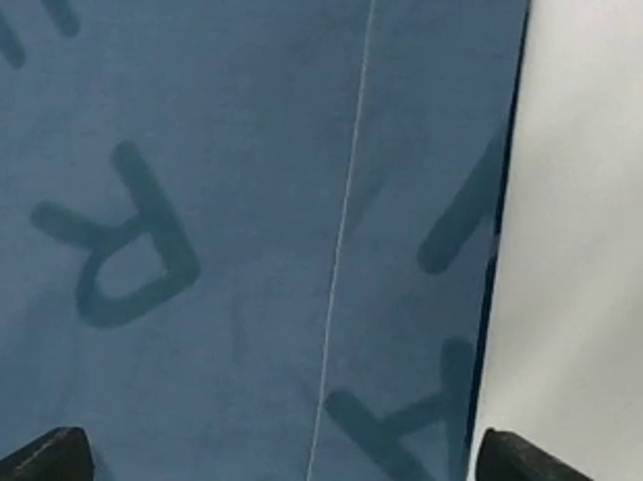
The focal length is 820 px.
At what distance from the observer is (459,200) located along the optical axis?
0.849 feet

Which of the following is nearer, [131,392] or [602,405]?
[602,405]

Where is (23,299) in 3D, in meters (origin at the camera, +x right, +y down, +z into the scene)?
(-0.105, 0.021, 0.282)

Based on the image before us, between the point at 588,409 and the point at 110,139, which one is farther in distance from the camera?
the point at 110,139

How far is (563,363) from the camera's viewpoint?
252mm

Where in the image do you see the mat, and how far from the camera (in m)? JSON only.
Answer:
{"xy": [144, 253], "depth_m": 0.275}

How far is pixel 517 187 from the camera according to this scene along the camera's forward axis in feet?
0.84

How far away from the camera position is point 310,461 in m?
0.26

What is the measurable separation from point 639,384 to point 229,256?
13.4 cm

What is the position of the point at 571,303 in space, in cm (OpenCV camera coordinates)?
(7.6, 2.0, 25.3)

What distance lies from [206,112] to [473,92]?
86 millimetres

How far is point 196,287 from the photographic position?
271 millimetres

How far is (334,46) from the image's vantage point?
269mm

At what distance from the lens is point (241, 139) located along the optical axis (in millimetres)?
272

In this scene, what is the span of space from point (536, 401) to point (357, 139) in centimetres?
9.9

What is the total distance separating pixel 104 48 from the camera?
11.10 inches

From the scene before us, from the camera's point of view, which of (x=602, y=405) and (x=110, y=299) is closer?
(x=602, y=405)

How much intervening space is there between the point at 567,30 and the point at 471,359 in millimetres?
104
